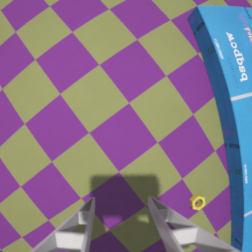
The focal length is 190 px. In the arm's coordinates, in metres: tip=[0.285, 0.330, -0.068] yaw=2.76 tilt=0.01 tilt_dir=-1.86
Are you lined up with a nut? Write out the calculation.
Nut: at (200, 202)
Spot straight below the gripper: (120, 194)
Offset right in the picture ≈ 0.075 m
Offset up in the picture ≈ -0.012 m
Picture right, in the arm's axes = (cos(yaw), sin(yaw)) = (cos(2.76), sin(2.76)) = (-0.928, 0.372)
Picture up, in the arm's axes = (-sin(yaw), cos(yaw)) = (-0.372, -0.928)
Move = offset right · picture right + offset up · picture up = 0.075 · (-0.928, 0.372) + (-0.012) · (-0.372, -0.928) = (-0.065, 0.039) m
Goal = tip + move = (0.285, 0.330) + (-0.065, 0.039) = (0.220, 0.369) m
Distance to move = √((-0.065)² + 0.039²) = 0.076 m
Lined up (within 0.02 m)? 0.076 ≥ 0.02, so no
